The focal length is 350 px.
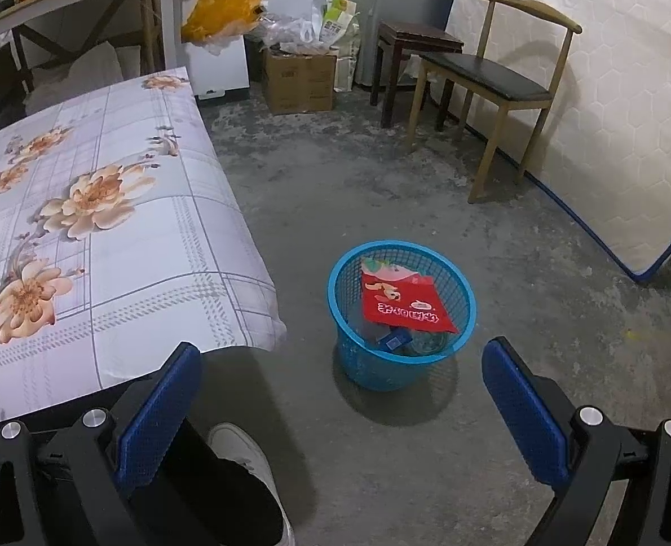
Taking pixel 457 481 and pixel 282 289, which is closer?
pixel 457 481

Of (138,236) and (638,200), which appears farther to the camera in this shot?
(638,200)

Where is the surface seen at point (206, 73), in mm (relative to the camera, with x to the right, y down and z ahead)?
(-628, -947, 1396)

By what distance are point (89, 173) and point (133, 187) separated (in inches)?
3.32

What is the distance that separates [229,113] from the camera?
4.772 feet

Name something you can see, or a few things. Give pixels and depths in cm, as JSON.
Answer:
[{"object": "concrete floor", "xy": [541, 328], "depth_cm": 79.8}]

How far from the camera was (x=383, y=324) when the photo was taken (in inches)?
19.07

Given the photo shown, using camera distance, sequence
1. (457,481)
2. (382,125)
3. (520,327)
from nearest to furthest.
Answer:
(457,481) < (520,327) < (382,125)

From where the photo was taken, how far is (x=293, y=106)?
4.774 ft

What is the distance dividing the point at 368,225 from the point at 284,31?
1.072m

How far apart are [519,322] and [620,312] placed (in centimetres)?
44.4

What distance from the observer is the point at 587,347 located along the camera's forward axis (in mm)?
758

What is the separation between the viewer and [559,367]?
71.9cm

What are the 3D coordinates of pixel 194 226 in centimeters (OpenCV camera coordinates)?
(-11.4, -3.6, 26.2)

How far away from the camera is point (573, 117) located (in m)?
1.004

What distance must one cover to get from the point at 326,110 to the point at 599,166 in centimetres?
122.0

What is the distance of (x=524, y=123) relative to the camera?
121.3 centimetres

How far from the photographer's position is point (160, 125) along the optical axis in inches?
14.68
